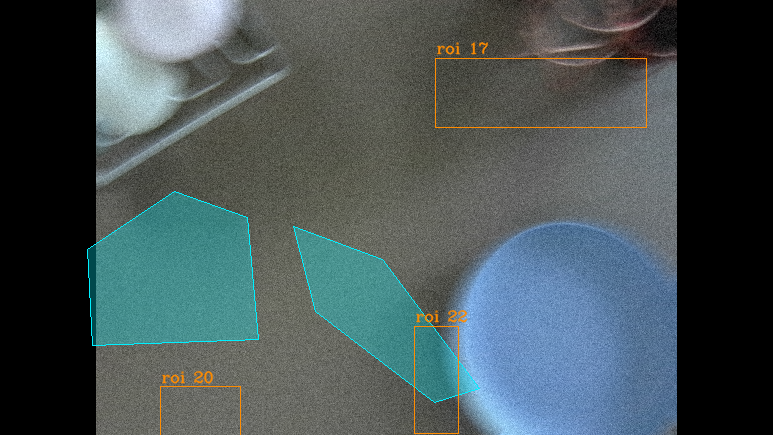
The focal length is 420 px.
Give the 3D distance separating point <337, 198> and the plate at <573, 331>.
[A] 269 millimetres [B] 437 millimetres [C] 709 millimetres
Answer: [A]
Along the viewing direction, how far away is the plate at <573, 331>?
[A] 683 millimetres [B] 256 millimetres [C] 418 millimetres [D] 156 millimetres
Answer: [C]
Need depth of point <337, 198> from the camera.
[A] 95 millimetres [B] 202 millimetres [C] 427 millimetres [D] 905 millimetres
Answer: [C]
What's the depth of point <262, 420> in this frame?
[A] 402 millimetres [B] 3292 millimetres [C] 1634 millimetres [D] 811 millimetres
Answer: [A]
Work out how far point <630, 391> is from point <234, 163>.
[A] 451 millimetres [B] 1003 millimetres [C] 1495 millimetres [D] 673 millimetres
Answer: [A]
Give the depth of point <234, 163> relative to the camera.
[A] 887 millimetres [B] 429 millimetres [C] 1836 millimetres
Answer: [B]
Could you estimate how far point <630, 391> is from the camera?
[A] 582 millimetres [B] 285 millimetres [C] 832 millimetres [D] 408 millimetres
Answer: [D]
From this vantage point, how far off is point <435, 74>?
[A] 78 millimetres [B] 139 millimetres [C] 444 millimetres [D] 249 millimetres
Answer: [C]
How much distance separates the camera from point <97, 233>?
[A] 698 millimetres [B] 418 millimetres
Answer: [B]
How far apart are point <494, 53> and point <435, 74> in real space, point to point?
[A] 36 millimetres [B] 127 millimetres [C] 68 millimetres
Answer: [C]
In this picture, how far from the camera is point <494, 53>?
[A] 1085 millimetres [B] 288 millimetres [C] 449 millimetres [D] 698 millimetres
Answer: [C]
